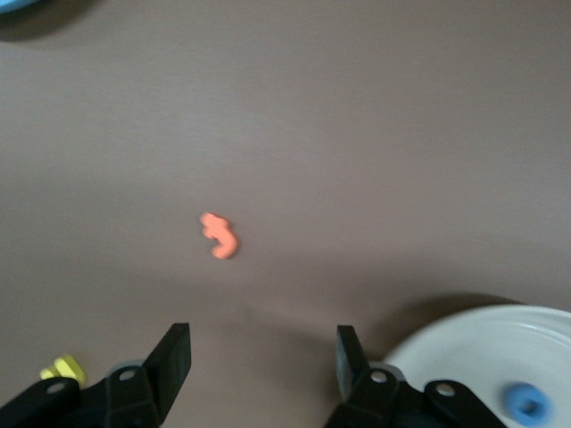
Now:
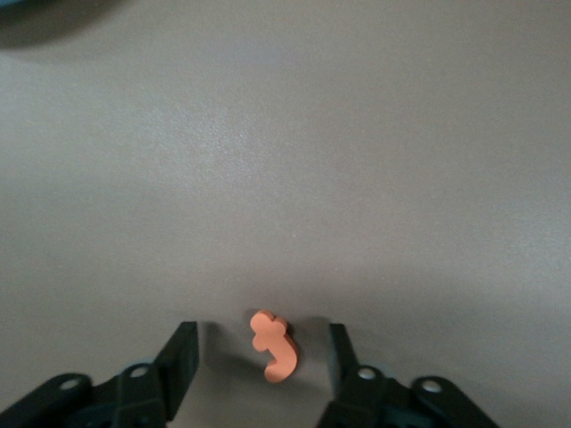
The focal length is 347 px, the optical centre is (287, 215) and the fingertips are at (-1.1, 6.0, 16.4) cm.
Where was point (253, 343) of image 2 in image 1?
[203, 232]
